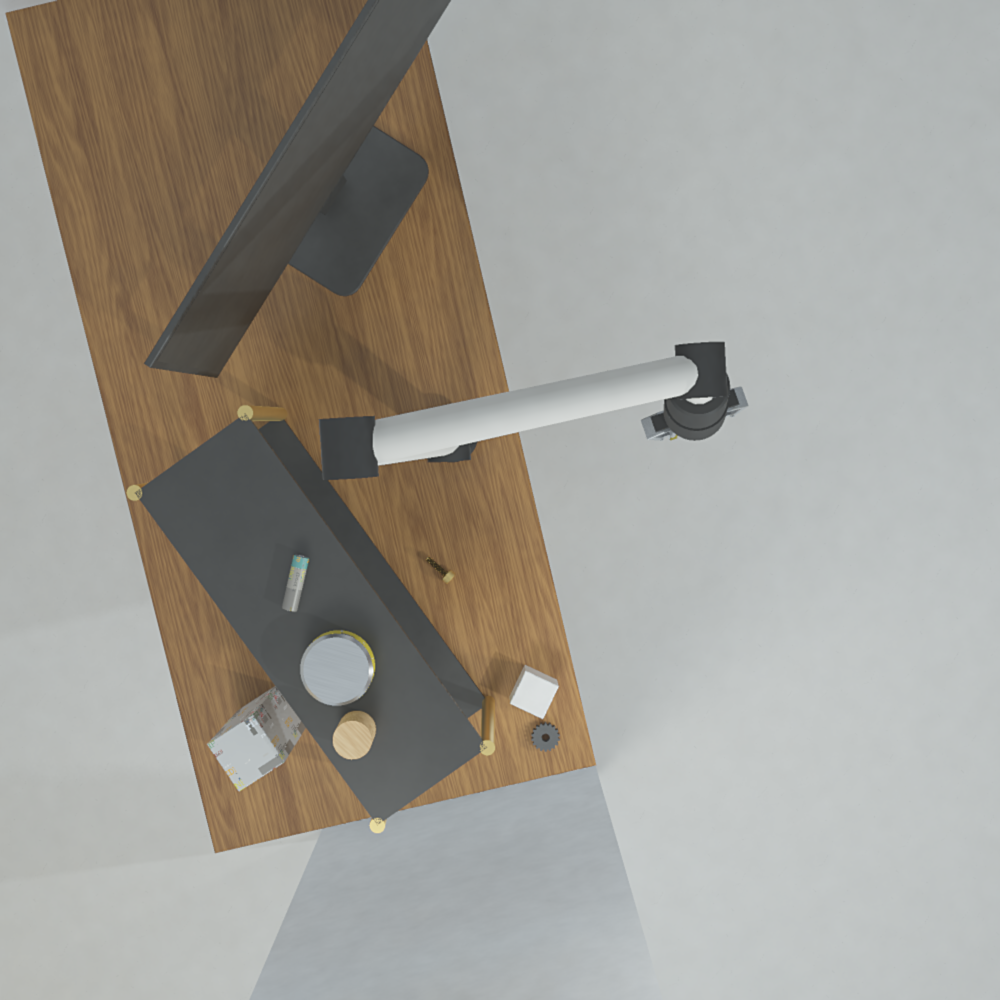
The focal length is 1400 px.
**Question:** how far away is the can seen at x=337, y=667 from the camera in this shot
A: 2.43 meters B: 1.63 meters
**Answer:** B

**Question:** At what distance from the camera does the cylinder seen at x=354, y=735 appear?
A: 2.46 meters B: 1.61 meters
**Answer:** B

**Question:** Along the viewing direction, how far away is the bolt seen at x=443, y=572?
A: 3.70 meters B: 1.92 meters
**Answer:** B

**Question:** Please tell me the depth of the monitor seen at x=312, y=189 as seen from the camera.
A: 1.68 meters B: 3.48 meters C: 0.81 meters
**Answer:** A

